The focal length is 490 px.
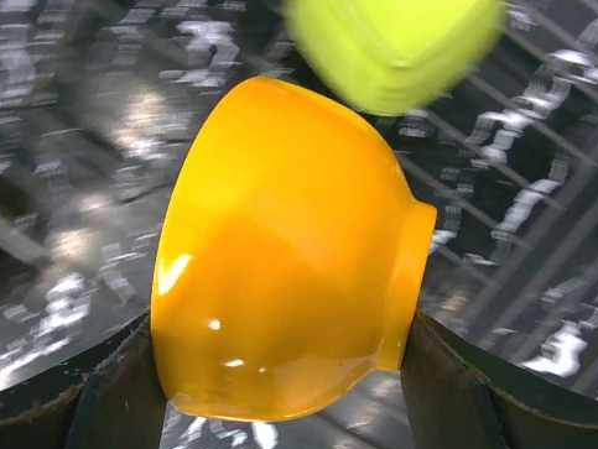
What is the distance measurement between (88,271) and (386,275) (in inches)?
10.65

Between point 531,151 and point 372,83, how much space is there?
128 millimetres

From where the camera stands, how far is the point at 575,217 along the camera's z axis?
0.316 metres

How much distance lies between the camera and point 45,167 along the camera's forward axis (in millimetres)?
320

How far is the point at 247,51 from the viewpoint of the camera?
30.3 cm

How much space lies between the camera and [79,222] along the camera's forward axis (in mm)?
326

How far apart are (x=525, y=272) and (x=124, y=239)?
0.271 metres

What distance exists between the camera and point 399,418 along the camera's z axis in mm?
346

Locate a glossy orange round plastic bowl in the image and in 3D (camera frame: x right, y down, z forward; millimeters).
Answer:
(287,261), at (-3, 9, 110)

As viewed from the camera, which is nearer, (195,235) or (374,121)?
(195,235)

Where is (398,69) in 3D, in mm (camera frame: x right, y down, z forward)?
(48, -74, 238)

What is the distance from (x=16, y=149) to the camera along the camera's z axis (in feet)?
1.043

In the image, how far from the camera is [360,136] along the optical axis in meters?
0.132

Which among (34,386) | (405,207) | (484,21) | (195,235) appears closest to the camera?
(34,386)

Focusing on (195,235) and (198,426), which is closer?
(195,235)

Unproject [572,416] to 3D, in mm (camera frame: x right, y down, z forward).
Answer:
(38, 27, 67)

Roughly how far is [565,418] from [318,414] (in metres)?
0.304

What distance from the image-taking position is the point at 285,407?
0.122 m
